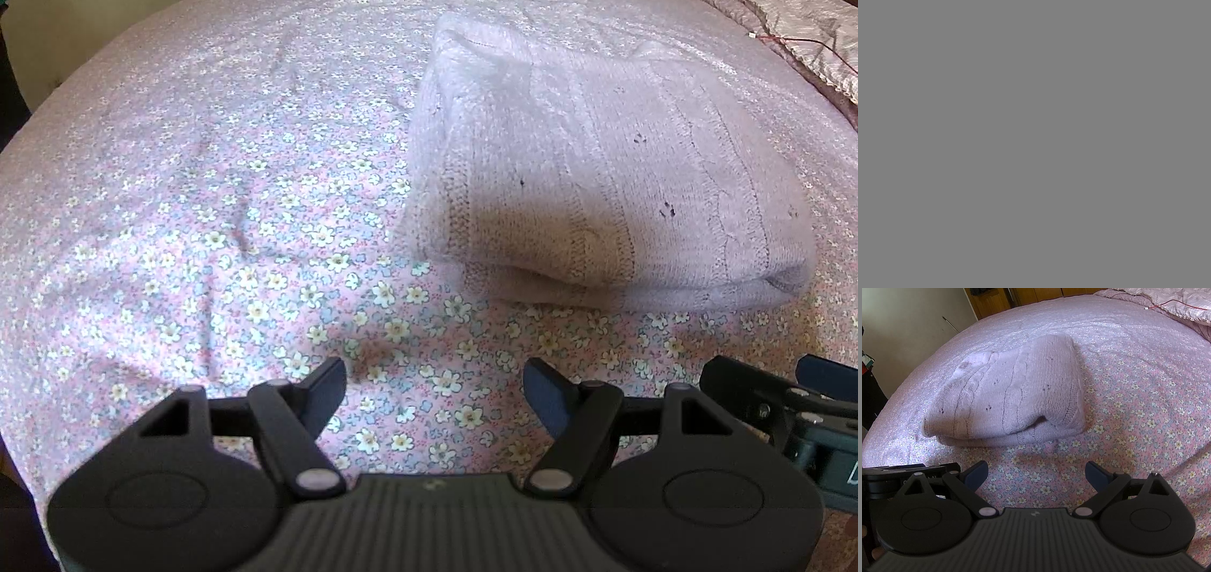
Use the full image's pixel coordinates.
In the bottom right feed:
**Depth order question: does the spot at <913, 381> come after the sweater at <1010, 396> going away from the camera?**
Yep

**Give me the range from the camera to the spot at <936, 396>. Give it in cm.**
It's 21.6 centimetres away.

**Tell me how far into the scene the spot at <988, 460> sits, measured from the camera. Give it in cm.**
21.8 centimetres or so.

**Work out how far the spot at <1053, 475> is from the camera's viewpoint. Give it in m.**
Depth: 0.178 metres.

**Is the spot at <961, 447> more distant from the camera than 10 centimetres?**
Yep

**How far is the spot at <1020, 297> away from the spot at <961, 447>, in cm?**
That's roughly 314.9 centimetres.

